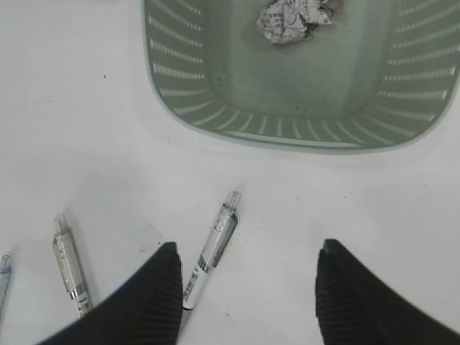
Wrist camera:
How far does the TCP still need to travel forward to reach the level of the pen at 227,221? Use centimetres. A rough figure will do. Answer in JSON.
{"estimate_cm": 14}
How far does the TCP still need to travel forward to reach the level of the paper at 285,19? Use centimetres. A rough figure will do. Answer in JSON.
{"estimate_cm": 16}
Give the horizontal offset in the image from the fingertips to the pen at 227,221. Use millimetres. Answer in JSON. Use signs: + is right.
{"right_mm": -12}
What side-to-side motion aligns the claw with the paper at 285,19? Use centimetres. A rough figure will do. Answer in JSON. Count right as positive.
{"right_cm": 3}
